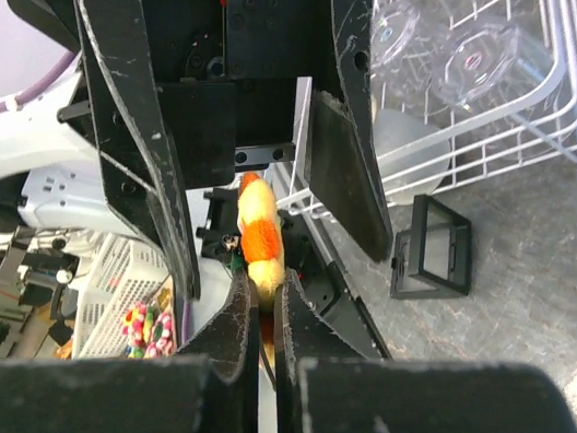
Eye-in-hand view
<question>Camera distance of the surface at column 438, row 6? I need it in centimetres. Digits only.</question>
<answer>51.0</answer>
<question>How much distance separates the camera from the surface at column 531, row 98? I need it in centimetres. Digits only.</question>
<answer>25.3</answer>
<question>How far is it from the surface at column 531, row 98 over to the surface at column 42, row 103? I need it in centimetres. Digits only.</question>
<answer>33.7</answer>
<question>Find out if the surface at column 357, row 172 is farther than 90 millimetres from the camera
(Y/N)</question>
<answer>Y</answer>
